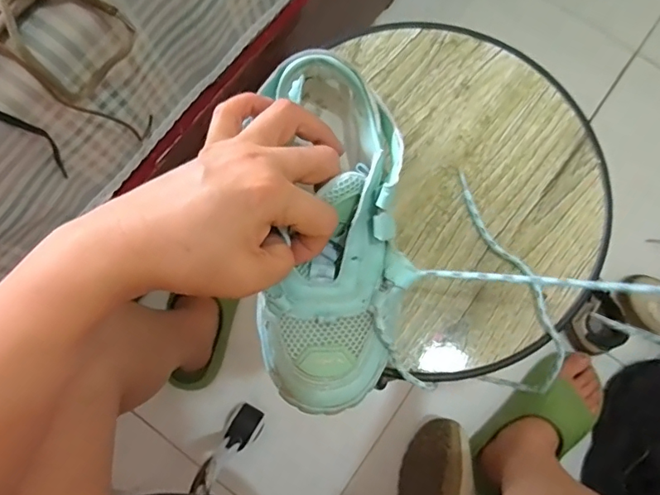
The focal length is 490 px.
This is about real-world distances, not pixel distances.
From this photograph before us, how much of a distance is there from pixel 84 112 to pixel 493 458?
64.2 centimetres

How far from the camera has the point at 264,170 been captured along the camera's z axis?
0.812 feet

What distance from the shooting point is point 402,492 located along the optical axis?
70.5 cm

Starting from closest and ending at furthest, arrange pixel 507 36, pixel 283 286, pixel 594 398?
pixel 283 286, pixel 594 398, pixel 507 36

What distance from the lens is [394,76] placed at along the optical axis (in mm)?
397

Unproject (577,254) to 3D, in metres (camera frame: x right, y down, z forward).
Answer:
(0.187, 0.005, 0.368)

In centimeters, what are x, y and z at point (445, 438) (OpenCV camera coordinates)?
(15.5, 25.5, 65.1)

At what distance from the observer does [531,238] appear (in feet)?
1.214

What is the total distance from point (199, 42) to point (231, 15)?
0.046m

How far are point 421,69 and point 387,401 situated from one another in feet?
1.684

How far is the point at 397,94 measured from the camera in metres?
0.393

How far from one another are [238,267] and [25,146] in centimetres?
25.7

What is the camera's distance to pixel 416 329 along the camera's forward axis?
1.162 feet

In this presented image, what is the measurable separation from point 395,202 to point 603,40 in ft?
2.507

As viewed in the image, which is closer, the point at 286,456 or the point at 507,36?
the point at 286,456

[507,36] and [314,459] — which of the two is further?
[507,36]

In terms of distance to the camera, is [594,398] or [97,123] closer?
[97,123]

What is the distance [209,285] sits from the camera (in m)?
0.244

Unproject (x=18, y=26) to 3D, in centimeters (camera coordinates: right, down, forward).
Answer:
(-22.2, -15.7, 34.6)

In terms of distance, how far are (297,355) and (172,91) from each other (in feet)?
1.093

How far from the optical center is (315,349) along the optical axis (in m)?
0.296

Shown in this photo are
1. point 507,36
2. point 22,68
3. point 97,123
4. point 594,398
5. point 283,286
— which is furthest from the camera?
point 507,36

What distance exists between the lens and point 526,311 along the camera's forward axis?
357 mm
